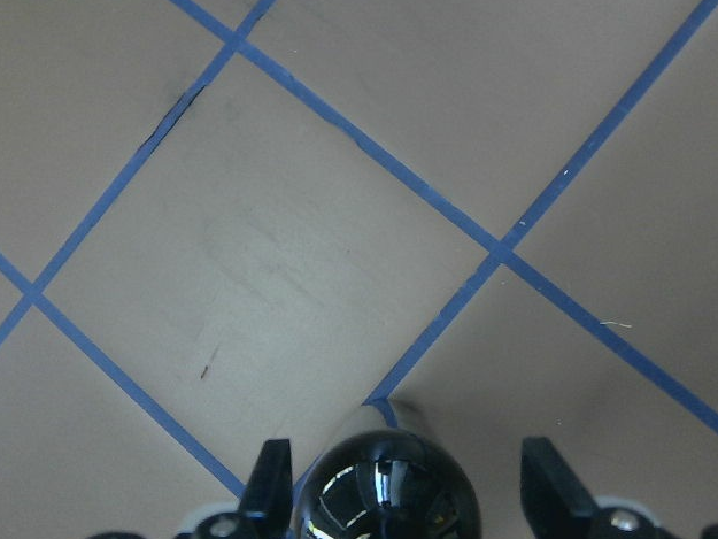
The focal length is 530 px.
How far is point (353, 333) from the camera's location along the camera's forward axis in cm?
36.0

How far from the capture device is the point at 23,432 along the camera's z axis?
15.35 inches

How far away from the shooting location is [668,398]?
13.02 inches

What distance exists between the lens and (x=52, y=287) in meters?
0.393

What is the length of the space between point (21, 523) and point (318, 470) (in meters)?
0.294

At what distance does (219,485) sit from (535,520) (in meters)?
0.281

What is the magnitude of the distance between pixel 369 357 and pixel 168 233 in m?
0.169

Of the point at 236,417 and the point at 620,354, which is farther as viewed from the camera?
the point at 236,417

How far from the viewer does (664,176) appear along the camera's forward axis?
0.337 meters

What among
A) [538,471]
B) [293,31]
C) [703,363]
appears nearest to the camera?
[538,471]

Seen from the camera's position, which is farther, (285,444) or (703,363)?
(703,363)

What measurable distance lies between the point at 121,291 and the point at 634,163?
362mm

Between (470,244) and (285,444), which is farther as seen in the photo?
(470,244)

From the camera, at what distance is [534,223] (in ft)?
1.139

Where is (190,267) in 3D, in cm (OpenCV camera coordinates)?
(-12.0, -0.2, 37.9)

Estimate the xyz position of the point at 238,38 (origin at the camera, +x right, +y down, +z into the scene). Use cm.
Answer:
(-8.7, -16.6, 38.2)

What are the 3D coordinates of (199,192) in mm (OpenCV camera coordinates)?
(-114, -55, 380)

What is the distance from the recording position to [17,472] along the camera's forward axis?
38.9 cm

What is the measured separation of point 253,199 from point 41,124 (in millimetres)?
176

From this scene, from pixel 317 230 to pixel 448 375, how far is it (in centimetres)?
13.2

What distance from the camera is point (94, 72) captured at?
1.301 feet

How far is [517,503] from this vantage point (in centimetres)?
34.0

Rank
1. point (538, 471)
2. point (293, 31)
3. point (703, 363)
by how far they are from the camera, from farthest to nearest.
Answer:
point (293, 31), point (703, 363), point (538, 471)
